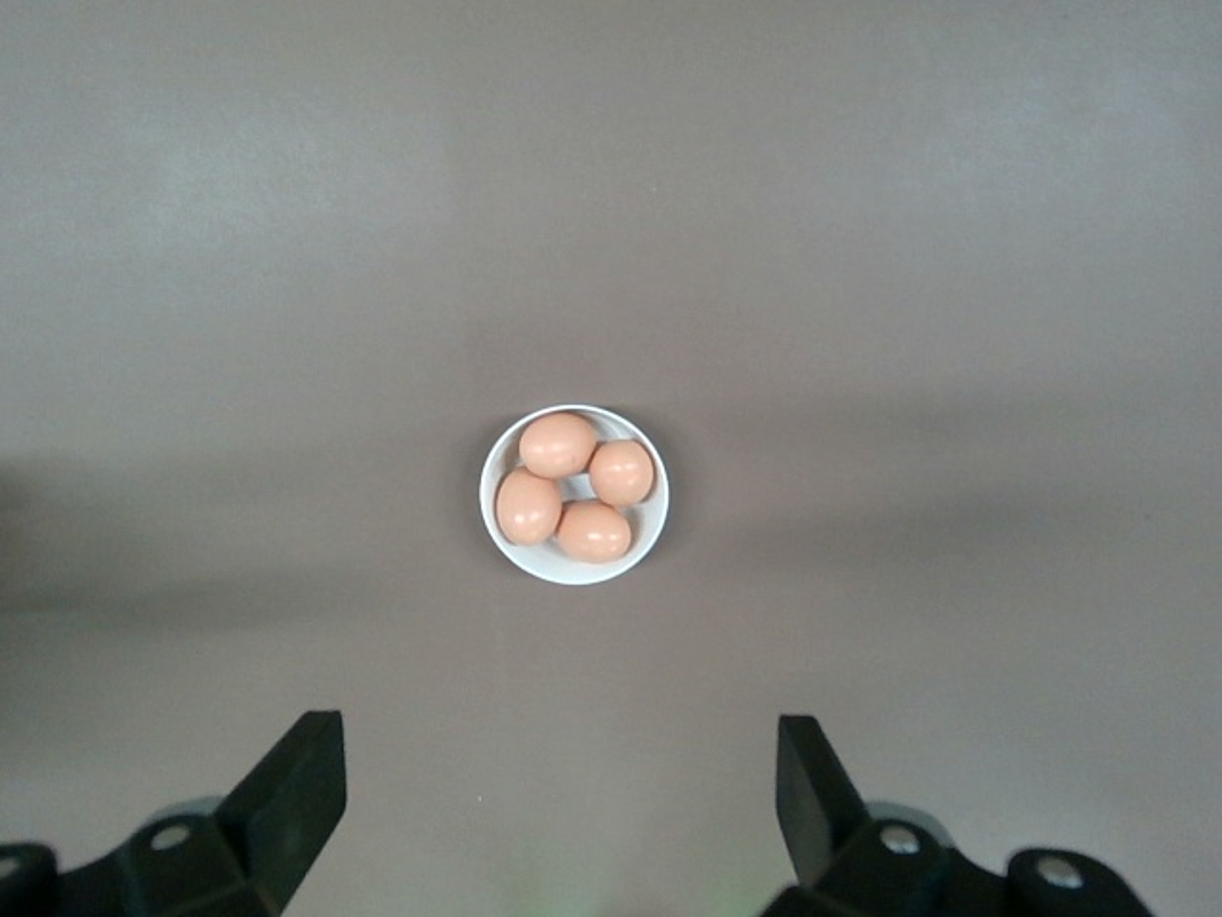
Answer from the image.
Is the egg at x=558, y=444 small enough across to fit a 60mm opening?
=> Yes.
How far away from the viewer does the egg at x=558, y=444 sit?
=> ~456mm.
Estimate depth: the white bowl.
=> ~485mm.
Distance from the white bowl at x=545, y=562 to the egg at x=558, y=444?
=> ~83mm.
